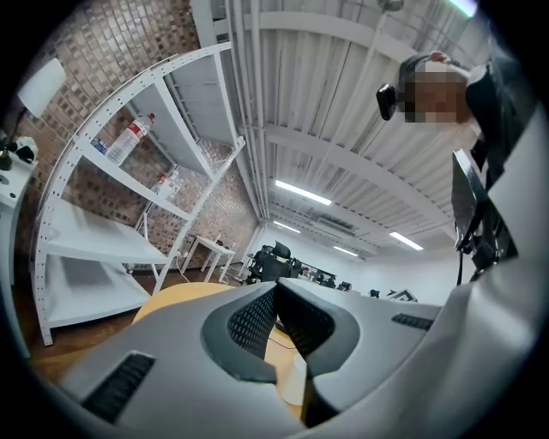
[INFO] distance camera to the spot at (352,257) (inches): 174
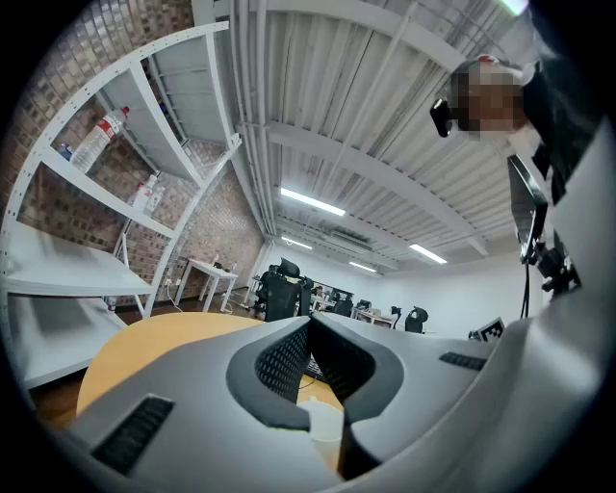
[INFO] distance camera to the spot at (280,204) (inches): 154
